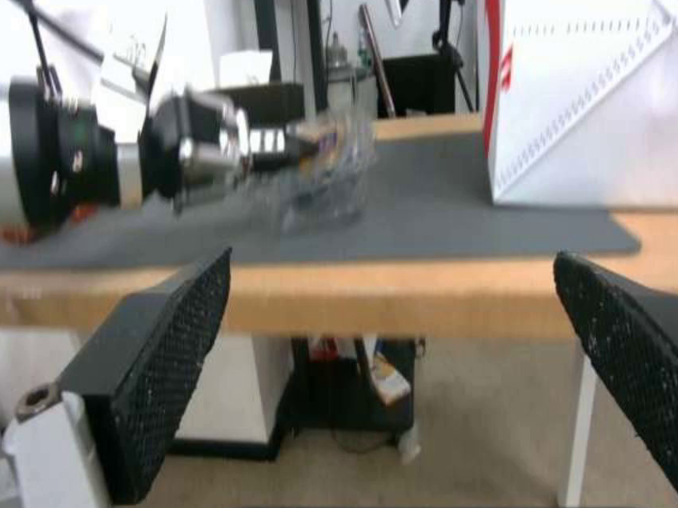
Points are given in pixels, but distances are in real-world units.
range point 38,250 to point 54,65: 82.1 centimeters.
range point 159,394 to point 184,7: 91.1 centimeters.
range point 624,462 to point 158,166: 131.3 centimeters.
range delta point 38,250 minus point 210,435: -90.4 centimeters.
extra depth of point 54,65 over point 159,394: 86.9 centimeters.
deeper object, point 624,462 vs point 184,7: Point 624,462.
